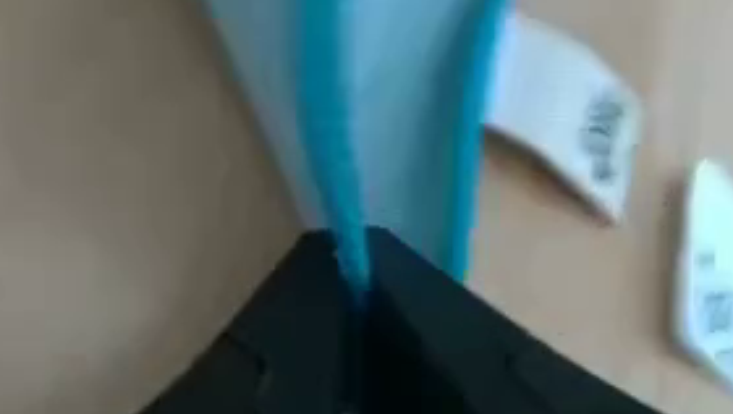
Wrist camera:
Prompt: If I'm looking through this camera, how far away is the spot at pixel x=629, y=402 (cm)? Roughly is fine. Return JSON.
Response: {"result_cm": 7}

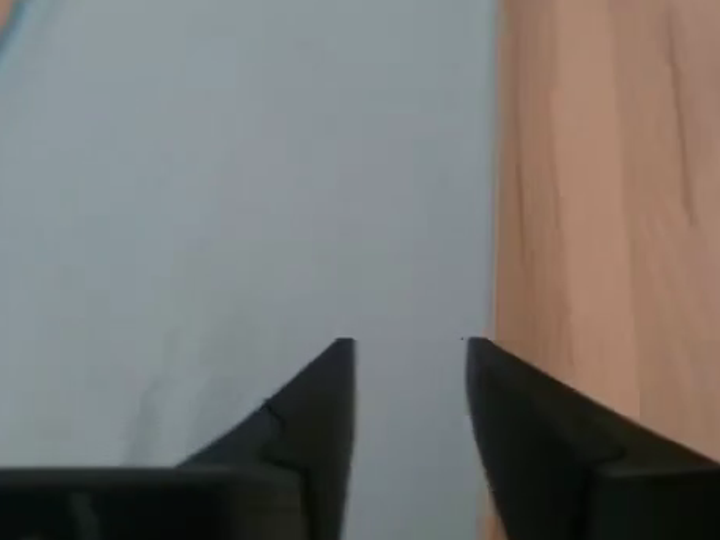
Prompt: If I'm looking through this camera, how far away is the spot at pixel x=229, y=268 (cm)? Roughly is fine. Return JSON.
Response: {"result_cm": 17}

